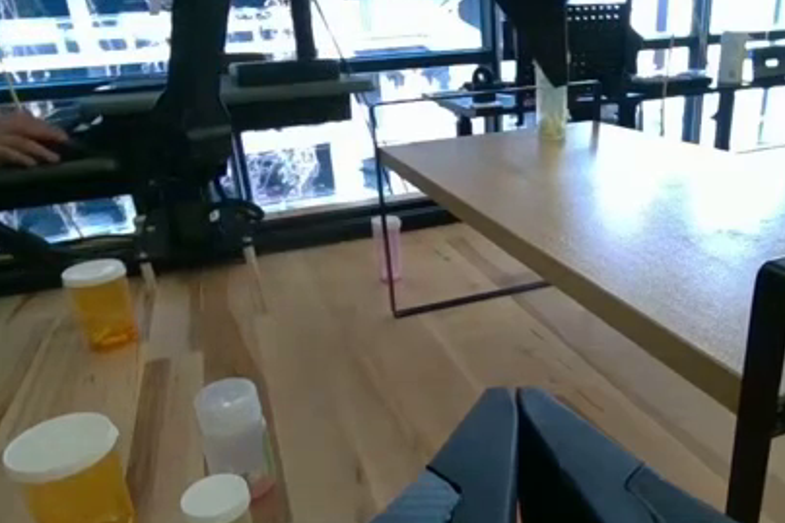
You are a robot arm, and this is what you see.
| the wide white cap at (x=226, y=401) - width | 3.2 centimetres |
